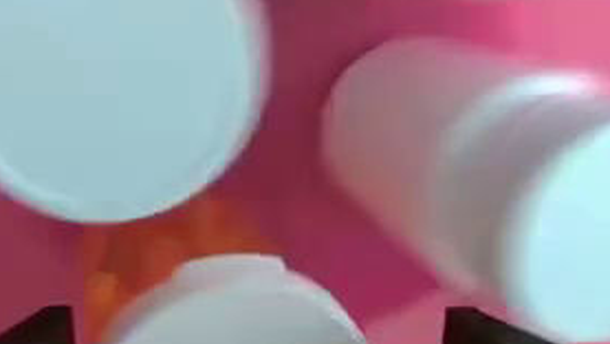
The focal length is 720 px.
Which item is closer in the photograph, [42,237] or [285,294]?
[285,294]

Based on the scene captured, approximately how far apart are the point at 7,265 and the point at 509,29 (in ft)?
0.42

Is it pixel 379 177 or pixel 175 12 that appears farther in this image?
pixel 379 177

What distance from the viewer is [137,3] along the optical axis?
7.5cm

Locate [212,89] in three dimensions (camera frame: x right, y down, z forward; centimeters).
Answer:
(-1.1, -0.9, 8.1)

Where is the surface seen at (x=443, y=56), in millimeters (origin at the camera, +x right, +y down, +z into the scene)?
(26, -22, 143)

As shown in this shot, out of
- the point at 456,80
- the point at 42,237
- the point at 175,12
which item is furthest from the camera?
the point at 42,237

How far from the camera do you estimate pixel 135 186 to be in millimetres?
81

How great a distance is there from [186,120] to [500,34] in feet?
0.38

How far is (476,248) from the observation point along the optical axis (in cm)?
10.8

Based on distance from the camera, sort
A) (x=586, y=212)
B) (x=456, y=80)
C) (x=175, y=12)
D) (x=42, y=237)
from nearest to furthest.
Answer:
(x=175, y=12) < (x=586, y=212) < (x=456, y=80) < (x=42, y=237)

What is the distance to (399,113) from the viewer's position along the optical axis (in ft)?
0.44

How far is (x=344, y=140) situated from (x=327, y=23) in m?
0.03

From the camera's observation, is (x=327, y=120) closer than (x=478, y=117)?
No

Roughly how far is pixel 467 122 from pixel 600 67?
87 mm

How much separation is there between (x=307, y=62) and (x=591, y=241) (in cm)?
7.6

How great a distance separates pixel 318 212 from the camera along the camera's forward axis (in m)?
0.17

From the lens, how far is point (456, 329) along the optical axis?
0.339 ft

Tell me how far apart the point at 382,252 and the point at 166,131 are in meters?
0.11

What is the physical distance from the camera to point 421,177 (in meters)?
0.12

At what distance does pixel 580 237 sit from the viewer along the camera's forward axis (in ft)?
0.34

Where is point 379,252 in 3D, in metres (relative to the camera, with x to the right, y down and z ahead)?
(0.018, 0.020, 0.181)

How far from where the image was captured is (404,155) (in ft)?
0.42
